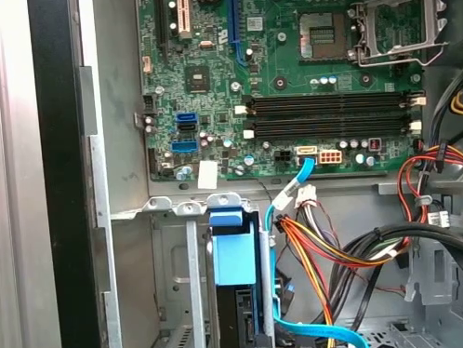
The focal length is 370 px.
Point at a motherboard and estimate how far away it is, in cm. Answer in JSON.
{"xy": [256, 88], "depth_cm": 32.1}
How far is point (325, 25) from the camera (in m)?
0.318
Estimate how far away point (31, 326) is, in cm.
35.6
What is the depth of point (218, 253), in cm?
19.1
